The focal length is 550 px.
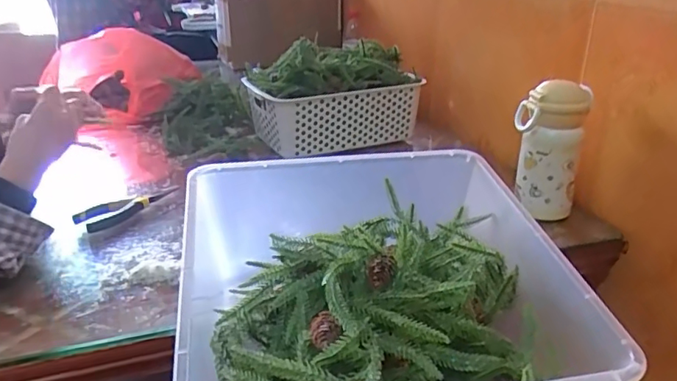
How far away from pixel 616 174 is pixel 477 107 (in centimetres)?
54.0

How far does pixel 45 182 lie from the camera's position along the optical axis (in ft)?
3.429

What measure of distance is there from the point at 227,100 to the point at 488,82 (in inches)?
23.44

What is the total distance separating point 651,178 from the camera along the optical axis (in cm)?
75.9

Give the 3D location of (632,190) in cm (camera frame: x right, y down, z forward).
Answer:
(41.5, 0.1, 77.4)

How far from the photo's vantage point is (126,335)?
54.1cm

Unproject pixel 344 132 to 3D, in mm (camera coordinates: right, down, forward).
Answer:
(12, -107, 1013)

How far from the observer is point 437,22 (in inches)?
48.61

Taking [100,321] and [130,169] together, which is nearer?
[100,321]

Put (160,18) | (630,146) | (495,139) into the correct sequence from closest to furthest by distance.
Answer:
1. (630,146)
2. (495,139)
3. (160,18)

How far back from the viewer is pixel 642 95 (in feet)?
2.398

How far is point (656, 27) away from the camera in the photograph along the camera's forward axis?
688 mm

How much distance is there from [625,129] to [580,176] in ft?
0.306

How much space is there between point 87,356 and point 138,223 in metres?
0.270

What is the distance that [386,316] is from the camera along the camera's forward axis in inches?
15.51

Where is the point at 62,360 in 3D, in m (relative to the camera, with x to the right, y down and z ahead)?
(-0.265, 0.164, 0.527)

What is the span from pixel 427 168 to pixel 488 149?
28.82 inches

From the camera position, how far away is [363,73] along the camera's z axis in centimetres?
104.7

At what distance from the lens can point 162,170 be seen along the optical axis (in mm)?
1019

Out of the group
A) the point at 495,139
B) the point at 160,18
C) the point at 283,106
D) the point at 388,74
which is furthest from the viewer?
the point at 160,18

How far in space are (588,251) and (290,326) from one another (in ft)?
1.563

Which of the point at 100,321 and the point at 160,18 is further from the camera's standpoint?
the point at 160,18
